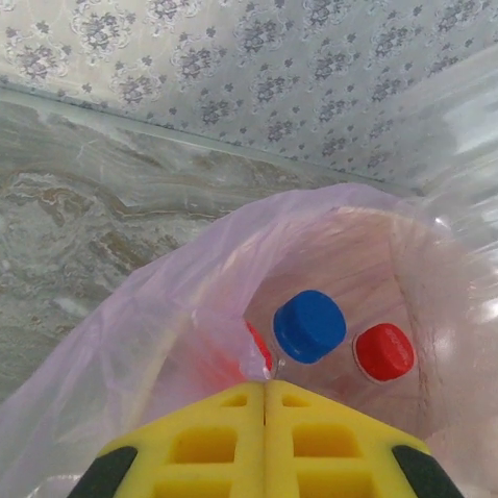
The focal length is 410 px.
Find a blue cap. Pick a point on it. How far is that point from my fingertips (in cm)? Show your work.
Where the fingertips would meet: pixel (261, 404), depth ~ 9.3 cm
Blue cap: pixel (309, 323), depth ~ 18.2 cm
Ahead = object depth - fingertip depth = 18.2 - 9.3 = 8.9 cm
Right of the fingertips ~ 2.3 cm
Down from the fingertips ~ -0.3 cm
Total distance = sqrt(ahead**2 + right**2 + down**2) = sqrt(8.9**2 + 2.3**2 + (-0.3)**2) = 9.2 cm
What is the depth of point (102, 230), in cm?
44.8
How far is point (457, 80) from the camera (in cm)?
64.1
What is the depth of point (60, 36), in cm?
45.6
